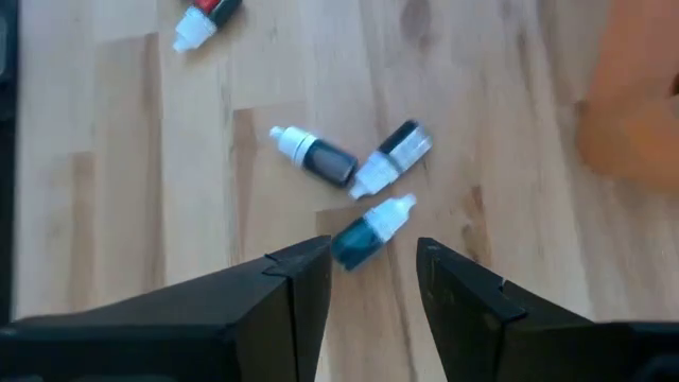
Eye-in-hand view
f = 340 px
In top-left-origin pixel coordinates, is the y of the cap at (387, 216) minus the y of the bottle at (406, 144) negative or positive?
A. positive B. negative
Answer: A
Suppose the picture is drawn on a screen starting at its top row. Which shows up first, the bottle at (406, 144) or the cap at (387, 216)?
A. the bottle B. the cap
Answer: A
